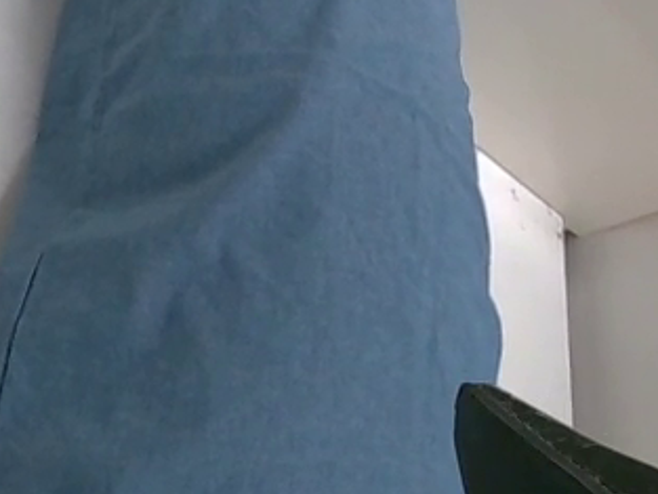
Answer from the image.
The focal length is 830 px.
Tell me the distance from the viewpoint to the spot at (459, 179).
Looking through the camera, the spot at (459, 179) is about 0.56 m away.
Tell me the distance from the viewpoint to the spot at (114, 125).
Looking through the camera, the spot at (114, 125) is about 0.49 m away.
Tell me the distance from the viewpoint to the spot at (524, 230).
Looking through the camera, the spot at (524, 230) is about 1.03 m away.
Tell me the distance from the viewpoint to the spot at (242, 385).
Looking through the camera, the spot at (242, 385) is about 0.42 m away.
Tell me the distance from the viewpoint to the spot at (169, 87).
Looking through the camera, the spot at (169, 87) is about 0.48 m away.
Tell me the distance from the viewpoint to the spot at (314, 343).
Looking through the camera, the spot at (314, 343) is about 0.44 m away.
